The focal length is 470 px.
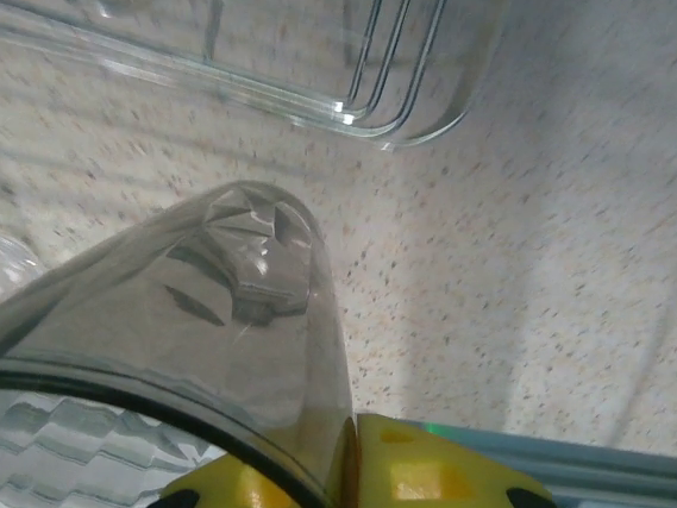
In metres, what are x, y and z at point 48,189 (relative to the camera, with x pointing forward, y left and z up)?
(0.223, 0.138, 0.031)

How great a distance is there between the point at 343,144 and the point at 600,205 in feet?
0.507

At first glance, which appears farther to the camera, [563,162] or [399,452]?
[563,162]

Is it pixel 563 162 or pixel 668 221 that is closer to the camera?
pixel 563 162

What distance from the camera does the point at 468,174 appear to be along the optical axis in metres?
0.250

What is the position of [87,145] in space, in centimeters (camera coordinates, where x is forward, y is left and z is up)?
(22.0, 11.8, 5.1)

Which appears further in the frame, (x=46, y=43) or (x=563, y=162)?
(x=563, y=162)

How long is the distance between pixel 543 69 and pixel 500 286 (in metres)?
0.119

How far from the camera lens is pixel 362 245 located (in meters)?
0.253

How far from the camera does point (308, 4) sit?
0.216 m

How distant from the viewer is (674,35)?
24.4 cm

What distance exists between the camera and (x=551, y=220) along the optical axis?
0.868ft

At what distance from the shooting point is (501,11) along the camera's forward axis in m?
0.228

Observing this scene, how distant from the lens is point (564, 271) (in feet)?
0.904

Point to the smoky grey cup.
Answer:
[200, 296]

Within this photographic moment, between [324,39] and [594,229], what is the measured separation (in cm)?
18.6

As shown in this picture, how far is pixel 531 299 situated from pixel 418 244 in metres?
0.082

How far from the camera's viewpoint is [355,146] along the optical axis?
0.237 meters
